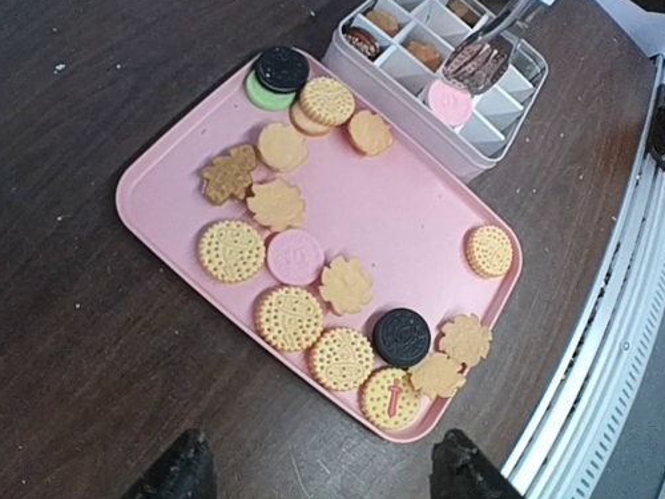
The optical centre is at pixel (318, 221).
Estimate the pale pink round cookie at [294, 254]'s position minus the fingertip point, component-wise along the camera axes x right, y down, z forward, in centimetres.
[-1.9, -2.8, 24.1]
